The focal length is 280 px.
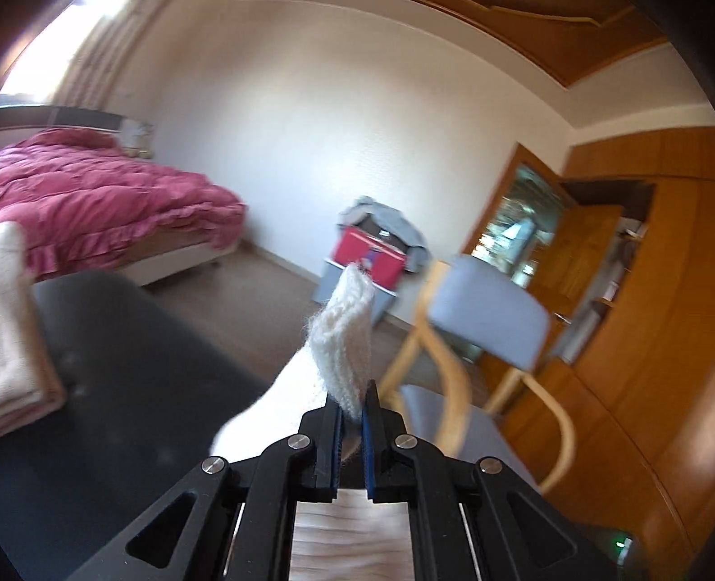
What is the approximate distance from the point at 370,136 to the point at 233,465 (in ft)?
7.592

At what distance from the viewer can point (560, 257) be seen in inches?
75.29

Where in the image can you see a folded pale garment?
(20, 341)

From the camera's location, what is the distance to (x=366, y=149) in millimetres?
2005

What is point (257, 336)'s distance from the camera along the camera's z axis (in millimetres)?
1291

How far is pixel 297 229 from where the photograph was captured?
220.0cm

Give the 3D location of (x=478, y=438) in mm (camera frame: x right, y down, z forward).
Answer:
(317, 376, 591)

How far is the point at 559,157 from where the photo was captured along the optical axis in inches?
73.52

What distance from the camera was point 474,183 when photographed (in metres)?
2.021

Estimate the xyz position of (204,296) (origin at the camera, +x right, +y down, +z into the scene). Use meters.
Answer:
(-0.822, 0.019, 1.330)

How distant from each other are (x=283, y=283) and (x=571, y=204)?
2.668 m

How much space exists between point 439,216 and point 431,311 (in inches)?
64.78

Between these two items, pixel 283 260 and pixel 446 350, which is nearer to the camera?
pixel 446 350

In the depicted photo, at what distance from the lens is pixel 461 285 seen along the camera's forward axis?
0.666m

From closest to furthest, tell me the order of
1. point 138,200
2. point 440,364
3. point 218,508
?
point 218,508, point 440,364, point 138,200

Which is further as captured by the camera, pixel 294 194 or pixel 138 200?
pixel 294 194

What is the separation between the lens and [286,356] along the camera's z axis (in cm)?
127.0

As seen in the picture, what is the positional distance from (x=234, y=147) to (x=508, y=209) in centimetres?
249.8
